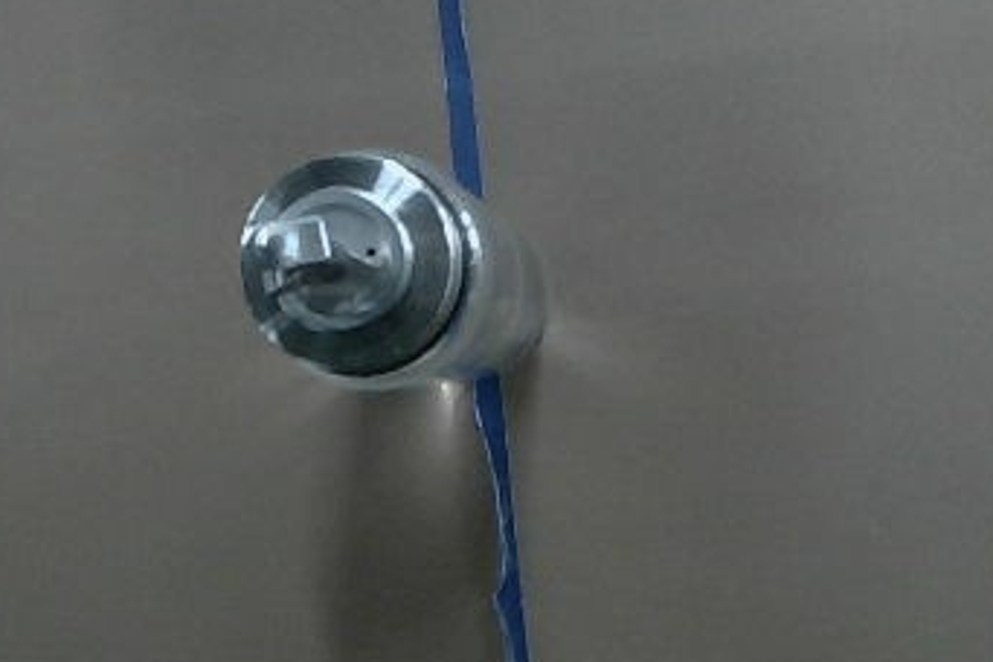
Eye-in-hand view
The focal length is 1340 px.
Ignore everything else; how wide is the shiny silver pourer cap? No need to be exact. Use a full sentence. The width across the shiny silver pourer cap works out to 5 centimeters.
